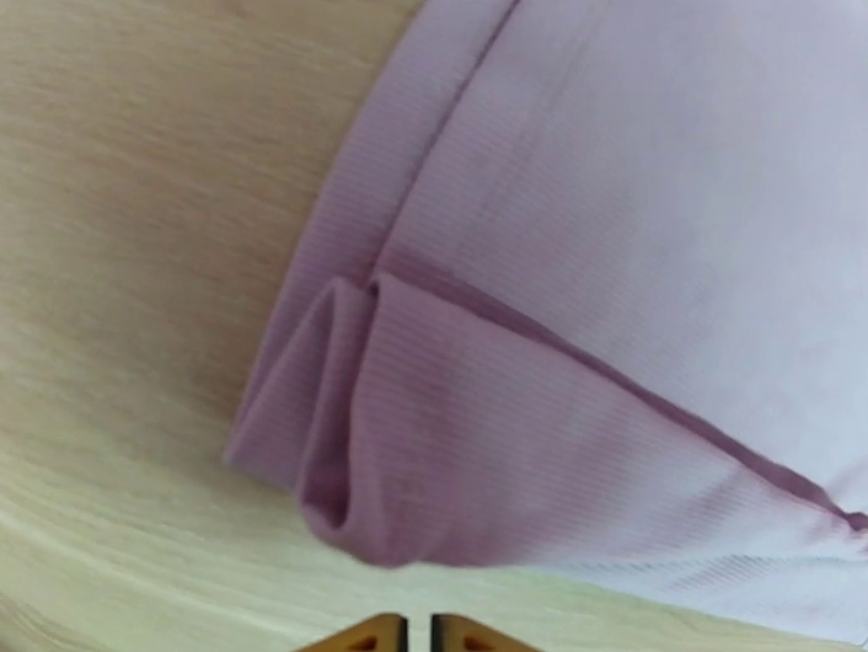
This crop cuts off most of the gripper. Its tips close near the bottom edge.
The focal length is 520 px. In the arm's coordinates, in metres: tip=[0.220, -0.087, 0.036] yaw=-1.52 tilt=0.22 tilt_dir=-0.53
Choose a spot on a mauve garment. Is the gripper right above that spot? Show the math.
Mauve garment: pixel (584, 335)
Spot straight below the gripper: (411, 564)
Offset right in the image ≈ 0.039 m
Offset up in the image ≈ 0.050 m
Image right, in the arm's axes = (cos(yaw), sin(yaw)) = (cos(-1.52), sin(-1.52)) = (0.051, -0.999)
Image up, in the arm's axes = (-sin(yaw), cos(yaw)) = (0.999, 0.051)
Move = offset right * image right + offset up * image up = 0.039 * (0.051, -0.999) + 0.050 * (0.999, 0.051) = (0.052, -0.036) m
New position = tip + move = (0.220, -0.087) + (0.052, -0.036) = (0.272, -0.123) m
Length of the move = sqrt(0.052^2 + (-0.036)^2) = 0.063 m
Lined up (within 0.02 m)? 0.063 >= 0.02, so no
